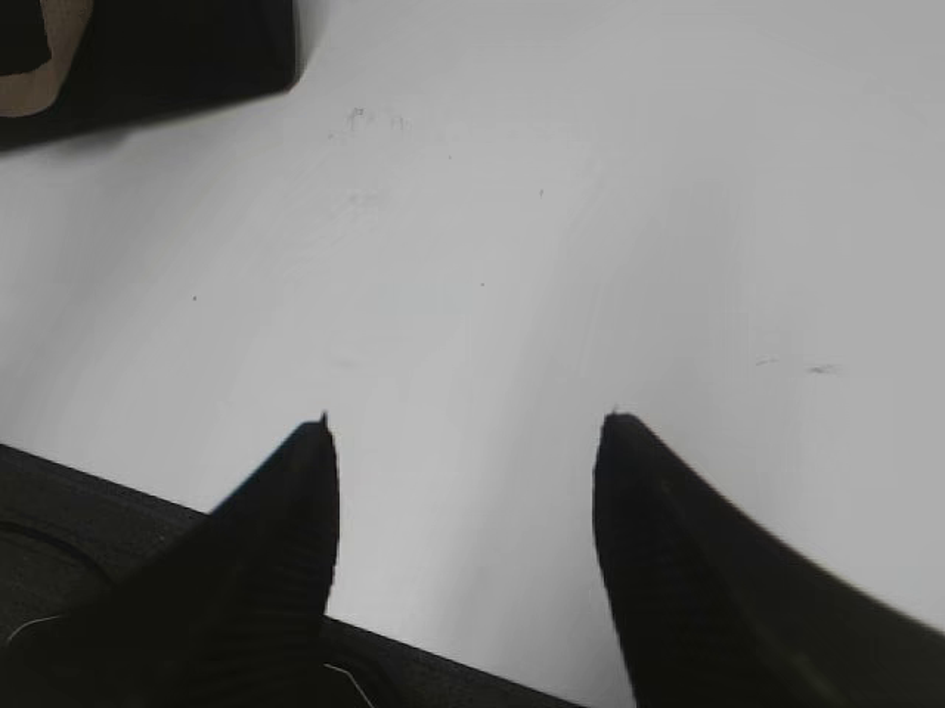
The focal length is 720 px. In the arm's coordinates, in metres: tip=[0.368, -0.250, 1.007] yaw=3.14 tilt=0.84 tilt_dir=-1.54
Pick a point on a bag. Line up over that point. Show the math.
Bag: pixel (148, 58)
Going straight down, the gripper lands at: (480, 582)
Error right in the image: about -0.171 m
Error up in the image: about 0.266 m
Image right, in the arm's axes = (cos(yaw), sin(yaw)) = (cos(3.14), sin(3.14)) = (-1.000, 0.002)
Image up, in the arm's axes = (-sin(yaw), cos(yaw)) = (-0.002, -1.000)
Move = error right * image right + error up * image up = -0.171 * (-1.000, 0.002) + 0.266 * (-0.002, -1.000) = (0.170, -0.266) m
New position = tip + move = (0.368, -0.250) + (0.170, -0.266) = (0.538, -0.516) m
Length of the move = sqrt(0.170^2 + (-0.266)^2) = 0.316 m
Already lined up (within 0.02 m)? 0.316 >= 0.02, so no
